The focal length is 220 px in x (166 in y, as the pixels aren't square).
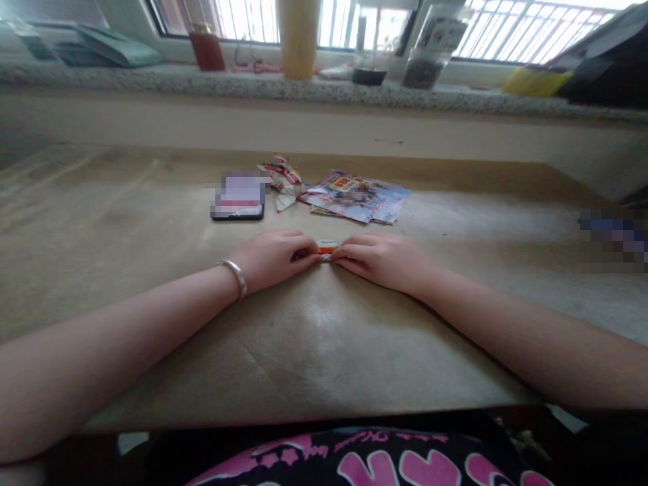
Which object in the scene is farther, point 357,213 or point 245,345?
point 357,213

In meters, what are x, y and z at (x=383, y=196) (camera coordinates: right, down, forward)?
(0.110, -0.116, 0.411)

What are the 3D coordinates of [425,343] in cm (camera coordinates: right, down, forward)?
(10.4, 13.8, 22.5)

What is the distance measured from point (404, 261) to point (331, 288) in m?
0.096

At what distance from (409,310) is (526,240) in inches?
10.64

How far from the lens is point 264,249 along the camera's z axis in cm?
23.0

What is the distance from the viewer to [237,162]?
0.449m

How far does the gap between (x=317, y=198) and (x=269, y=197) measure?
9.2 cm

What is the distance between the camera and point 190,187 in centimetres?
37.6

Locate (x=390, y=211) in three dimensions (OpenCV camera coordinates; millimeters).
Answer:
(115, -74, 380)

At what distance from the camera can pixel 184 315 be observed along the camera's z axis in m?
0.182

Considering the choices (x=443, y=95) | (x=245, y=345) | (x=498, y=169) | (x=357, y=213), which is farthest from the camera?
(x=498, y=169)

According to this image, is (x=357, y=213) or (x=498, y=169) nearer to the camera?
(x=357, y=213)

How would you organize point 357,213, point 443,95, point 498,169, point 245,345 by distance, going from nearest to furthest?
point 245,345 → point 357,213 → point 443,95 → point 498,169

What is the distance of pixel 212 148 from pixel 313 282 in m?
0.478

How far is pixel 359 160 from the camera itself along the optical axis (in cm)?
49.2

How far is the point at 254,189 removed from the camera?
403mm

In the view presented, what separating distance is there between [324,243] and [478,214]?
0.298 m

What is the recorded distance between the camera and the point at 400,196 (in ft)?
1.360

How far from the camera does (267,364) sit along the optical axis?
19.6cm

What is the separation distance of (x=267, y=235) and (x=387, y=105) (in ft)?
1.383

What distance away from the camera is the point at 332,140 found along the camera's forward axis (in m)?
0.509
